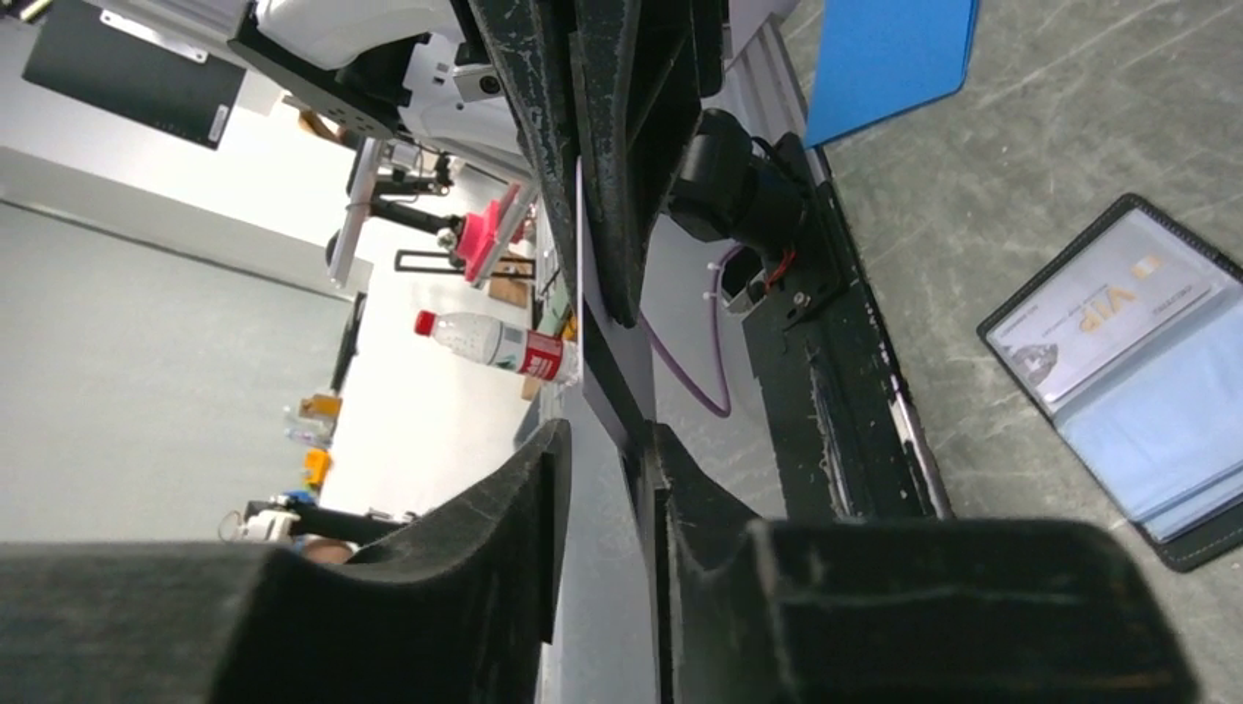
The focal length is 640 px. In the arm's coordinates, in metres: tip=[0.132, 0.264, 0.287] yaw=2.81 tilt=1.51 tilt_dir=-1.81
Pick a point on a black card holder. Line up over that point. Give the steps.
Black card holder: at (1214, 536)
Where the gripper would land: (1168, 587)
Error right in the image ~ 0.026 m
Error up in the image ~ 0.014 m
Image right, in the arm's axes = (cos(yaw), sin(yaw)) = (cos(2.81), sin(2.81)) = (-0.946, 0.326)
Image up, in the arm's axes = (-sin(yaw), cos(yaw)) = (-0.326, -0.946)
Move = error right * image right + error up * image up = 0.026 * (-0.946, 0.326) + 0.014 * (-0.326, -0.946) = (-0.029, -0.005) m
New position = tip + move = (0.132, 0.264) + (-0.029, -0.005) = (0.103, 0.259) m
Distance to move = sqrt((-0.029)**2 + (-0.005)**2) = 0.029 m
Already lined up (within 0.02 m)? 0.029 >= 0.02, so no
